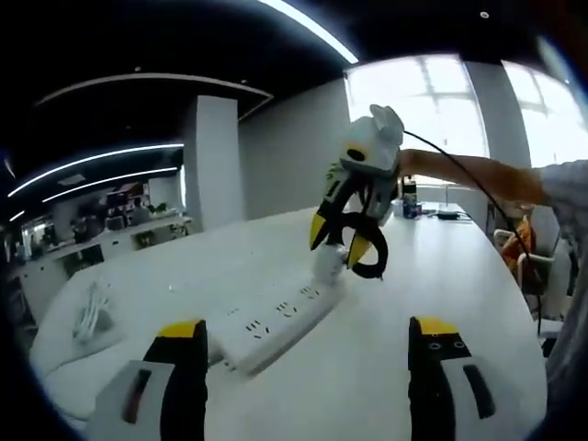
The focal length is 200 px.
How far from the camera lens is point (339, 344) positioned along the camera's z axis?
0.599 ft

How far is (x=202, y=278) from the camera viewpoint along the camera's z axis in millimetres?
374

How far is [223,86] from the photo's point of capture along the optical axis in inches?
87.13

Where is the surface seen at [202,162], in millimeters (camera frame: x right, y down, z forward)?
(-1464, -998, 2441)

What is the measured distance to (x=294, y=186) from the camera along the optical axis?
9.941ft

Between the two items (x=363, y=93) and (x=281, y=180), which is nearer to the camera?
(x=363, y=93)

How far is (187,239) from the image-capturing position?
30.12 inches

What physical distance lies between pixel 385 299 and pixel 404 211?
2.283 ft

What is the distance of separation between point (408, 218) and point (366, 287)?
0.656m

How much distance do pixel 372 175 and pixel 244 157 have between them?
3882 mm

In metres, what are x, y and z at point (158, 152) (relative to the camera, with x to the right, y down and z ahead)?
(-3.693, -2.008, 3.646)

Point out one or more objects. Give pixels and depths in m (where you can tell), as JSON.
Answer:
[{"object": "white desk", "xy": [441, 276], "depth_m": 0.282}, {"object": "long white power strip", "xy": [276, 320], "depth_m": 0.195}, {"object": "sleeve", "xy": [565, 193]}, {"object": "bag", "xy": [92, 322]}, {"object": "white charger", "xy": [326, 265], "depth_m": 0.261}]

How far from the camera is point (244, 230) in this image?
2.808ft

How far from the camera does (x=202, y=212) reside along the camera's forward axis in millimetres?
2542

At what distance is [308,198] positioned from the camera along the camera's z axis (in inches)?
115.15

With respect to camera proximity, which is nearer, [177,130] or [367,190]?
[367,190]

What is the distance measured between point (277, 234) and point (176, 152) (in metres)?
5.090
